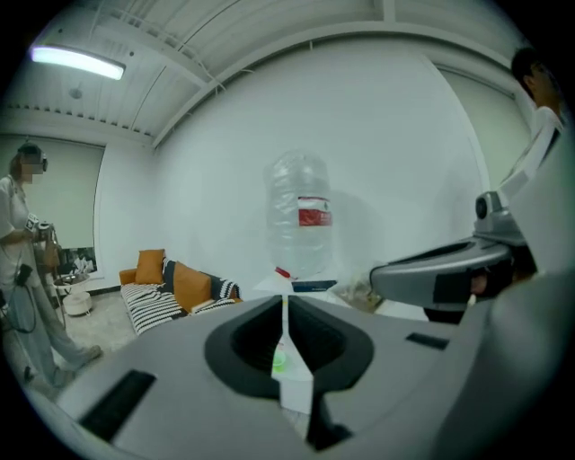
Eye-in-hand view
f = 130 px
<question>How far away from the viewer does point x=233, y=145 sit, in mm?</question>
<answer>967</answer>
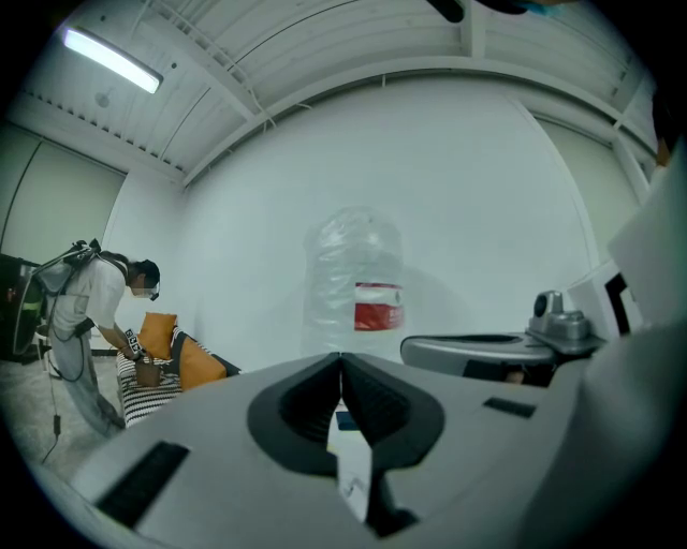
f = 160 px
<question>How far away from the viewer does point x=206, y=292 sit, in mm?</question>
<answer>1043</answer>
